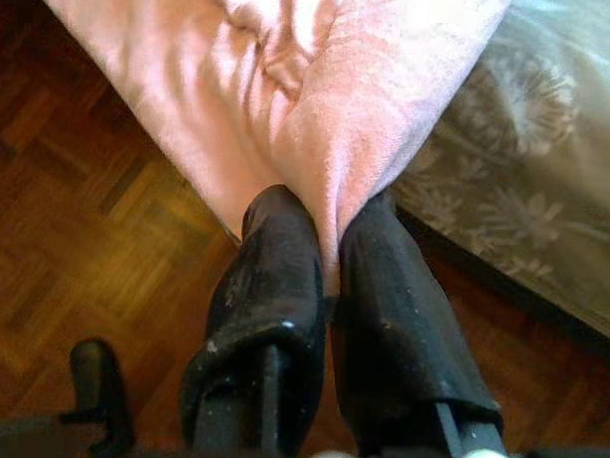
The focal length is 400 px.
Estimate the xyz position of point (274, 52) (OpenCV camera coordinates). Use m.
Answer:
(-0.009, -0.050, 0.112)

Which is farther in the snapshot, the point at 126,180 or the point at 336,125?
the point at 126,180

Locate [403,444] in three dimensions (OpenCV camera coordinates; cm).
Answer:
(1.8, 3.9, 7.1)

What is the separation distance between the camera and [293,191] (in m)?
0.072

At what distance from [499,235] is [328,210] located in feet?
1.534

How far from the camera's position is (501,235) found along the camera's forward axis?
47.2 cm

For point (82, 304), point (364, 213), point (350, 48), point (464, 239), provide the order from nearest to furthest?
point (364, 213), point (350, 48), point (464, 239), point (82, 304)

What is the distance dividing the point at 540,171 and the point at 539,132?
3.7 centimetres

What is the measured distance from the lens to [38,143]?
71.7cm

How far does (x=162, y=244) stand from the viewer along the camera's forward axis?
70.5 cm

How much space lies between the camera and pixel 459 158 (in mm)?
390

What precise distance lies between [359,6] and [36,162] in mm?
794

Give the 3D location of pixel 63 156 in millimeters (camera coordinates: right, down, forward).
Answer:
(-443, -132, 713)

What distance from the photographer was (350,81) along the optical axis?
0.271 feet

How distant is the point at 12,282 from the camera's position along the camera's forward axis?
2.224 feet

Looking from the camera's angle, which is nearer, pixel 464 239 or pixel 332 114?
pixel 332 114

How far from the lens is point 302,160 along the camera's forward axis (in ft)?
0.240

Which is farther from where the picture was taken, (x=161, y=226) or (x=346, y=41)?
(x=161, y=226)

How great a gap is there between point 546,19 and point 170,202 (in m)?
0.604

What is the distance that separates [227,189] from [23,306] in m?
0.746

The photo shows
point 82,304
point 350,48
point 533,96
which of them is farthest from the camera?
point 82,304

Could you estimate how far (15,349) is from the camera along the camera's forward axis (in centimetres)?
66.6
